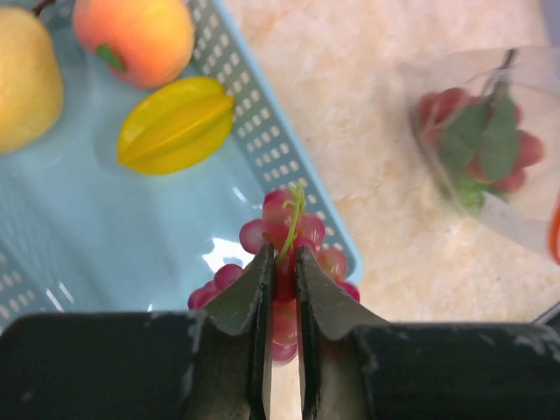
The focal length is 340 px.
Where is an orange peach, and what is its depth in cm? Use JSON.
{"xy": [143, 37], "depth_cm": 22.0}
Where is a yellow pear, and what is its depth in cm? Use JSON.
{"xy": [31, 87], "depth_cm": 20.2}
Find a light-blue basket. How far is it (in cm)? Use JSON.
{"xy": [100, 236], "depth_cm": 26.3}
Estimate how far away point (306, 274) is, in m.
0.11
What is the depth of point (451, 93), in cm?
35.5
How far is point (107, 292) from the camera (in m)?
0.26
